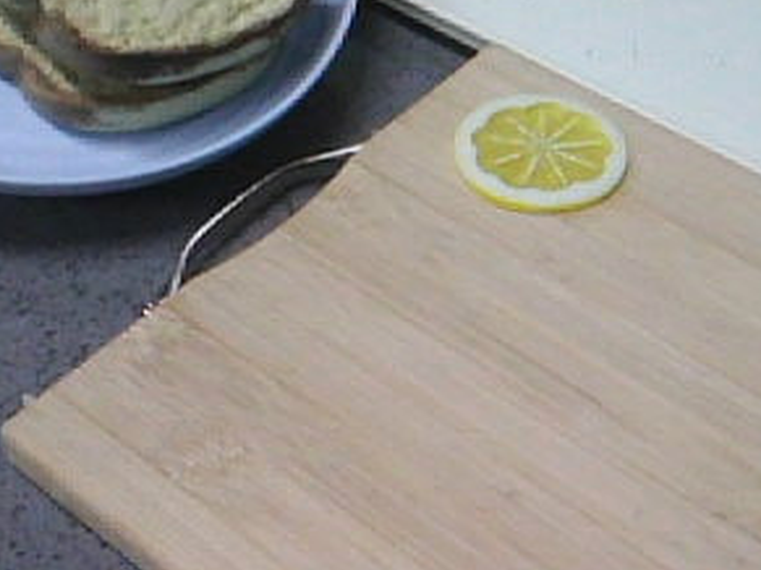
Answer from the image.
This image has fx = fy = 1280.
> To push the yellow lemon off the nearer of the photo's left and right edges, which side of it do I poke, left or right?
left
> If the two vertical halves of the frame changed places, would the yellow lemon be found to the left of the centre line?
yes
